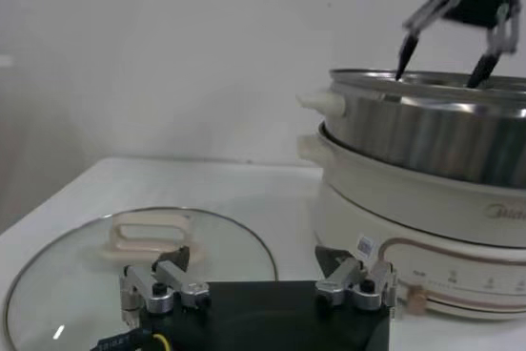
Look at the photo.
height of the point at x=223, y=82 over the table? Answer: It's 17 cm up.
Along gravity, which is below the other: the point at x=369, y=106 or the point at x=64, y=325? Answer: The point at x=64, y=325 is lower.
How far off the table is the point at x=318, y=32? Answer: Its height is 27 cm.
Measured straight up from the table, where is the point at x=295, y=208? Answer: It's 0 cm up.
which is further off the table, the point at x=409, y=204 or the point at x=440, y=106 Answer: It's the point at x=440, y=106.
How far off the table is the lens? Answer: It's 24 cm up.
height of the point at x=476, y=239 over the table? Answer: It's 9 cm up.
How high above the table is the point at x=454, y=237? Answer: Its height is 9 cm.
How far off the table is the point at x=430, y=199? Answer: It's 13 cm up.
